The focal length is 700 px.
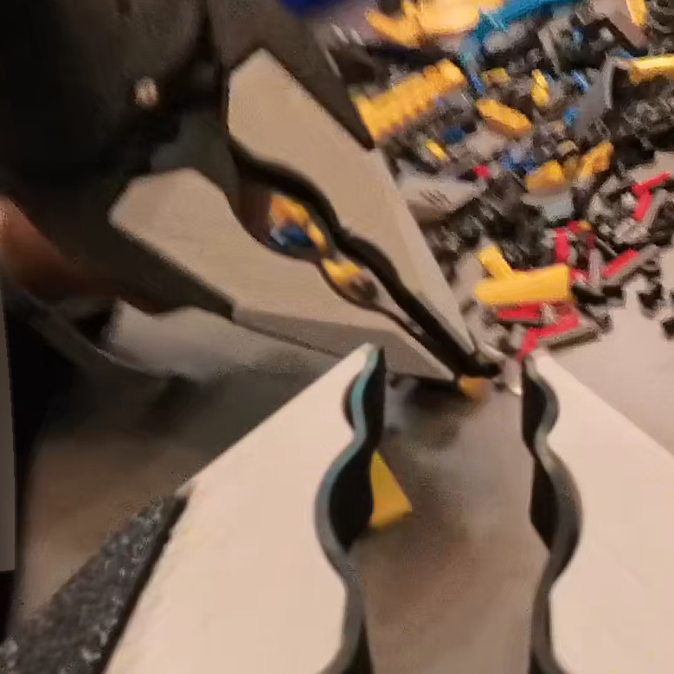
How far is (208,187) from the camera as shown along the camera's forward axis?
0.207 m

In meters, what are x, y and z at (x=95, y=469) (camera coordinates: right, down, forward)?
(-0.104, 0.063, 0.331)

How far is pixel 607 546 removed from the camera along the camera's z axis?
7.9 centimetres

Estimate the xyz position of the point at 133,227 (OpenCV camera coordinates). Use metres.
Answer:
(-0.052, -0.026, 0.205)

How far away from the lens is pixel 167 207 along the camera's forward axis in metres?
0.206

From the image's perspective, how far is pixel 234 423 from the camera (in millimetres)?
307

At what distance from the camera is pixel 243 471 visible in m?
0.101

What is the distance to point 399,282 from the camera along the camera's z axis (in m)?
0.199

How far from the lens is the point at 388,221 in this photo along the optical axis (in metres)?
0.203

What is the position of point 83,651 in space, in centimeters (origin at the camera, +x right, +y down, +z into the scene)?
(-2.6, 3.4, 7.5)

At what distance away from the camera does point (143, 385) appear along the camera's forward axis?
1.176ft

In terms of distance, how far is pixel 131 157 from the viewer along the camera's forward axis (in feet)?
0.690
